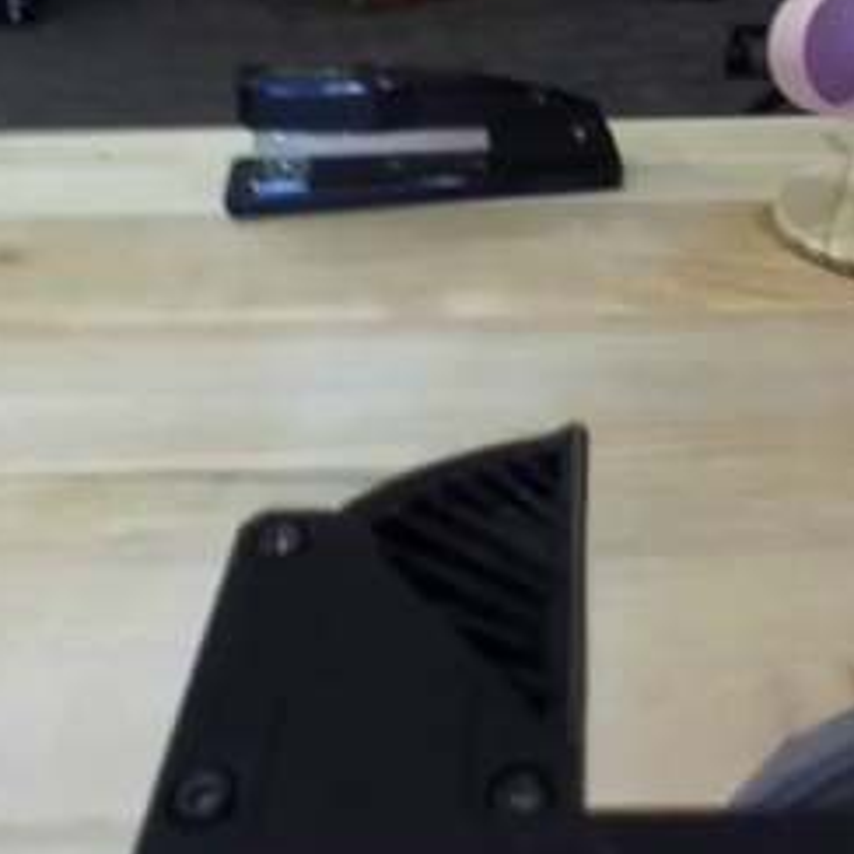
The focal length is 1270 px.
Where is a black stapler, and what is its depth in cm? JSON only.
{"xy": [372, 134], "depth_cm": 58.2}
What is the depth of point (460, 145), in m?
0.587
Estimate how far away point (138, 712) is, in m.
0.362
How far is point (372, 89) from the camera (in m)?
0.580
